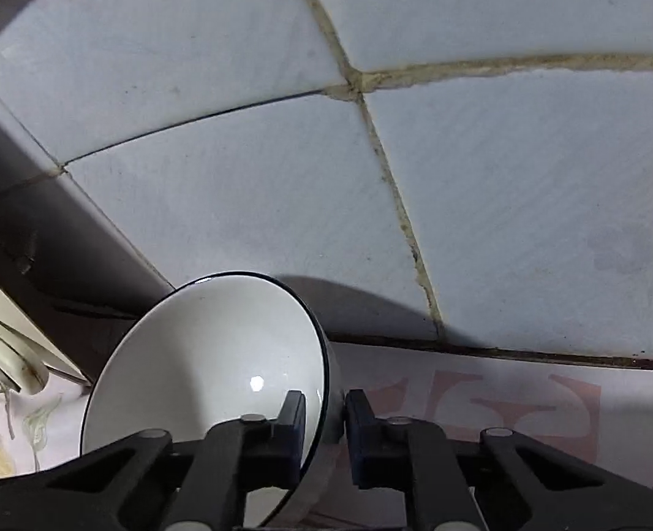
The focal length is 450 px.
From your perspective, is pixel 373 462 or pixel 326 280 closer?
pixel 373 462

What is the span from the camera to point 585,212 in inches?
4.59

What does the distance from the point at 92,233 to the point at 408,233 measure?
0.174 m

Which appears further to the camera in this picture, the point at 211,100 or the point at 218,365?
the point at 218,365

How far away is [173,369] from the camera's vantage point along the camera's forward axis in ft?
0.601

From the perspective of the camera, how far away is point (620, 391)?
0.497 feet

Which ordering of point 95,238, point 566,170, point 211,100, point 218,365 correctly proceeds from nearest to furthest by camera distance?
point 566,170 → point 211,100 → point 218,365 → point 95,238

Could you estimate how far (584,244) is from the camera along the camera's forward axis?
12.6cm

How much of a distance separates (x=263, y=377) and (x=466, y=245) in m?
0.095

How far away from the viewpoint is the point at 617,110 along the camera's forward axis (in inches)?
3.48

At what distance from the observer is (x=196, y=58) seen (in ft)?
0.386

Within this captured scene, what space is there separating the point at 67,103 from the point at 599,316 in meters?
0.216

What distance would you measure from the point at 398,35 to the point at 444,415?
5.68 inches

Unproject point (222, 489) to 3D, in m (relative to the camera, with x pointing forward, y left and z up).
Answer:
(0.066, 0.017, -0.036)

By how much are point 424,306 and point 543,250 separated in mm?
62

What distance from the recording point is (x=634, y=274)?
12.5 centimetres

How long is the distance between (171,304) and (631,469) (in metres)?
0.197

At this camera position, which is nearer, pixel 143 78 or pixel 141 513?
pixel 141 513

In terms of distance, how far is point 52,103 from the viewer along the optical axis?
0.148 metres

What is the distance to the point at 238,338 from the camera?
0.601ft

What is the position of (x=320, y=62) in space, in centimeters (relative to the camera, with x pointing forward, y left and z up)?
(10.9, 0.2, 5.2)

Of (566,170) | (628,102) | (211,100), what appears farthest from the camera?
(211,100)

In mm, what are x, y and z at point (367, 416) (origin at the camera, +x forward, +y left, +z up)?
(112, -11, -39)
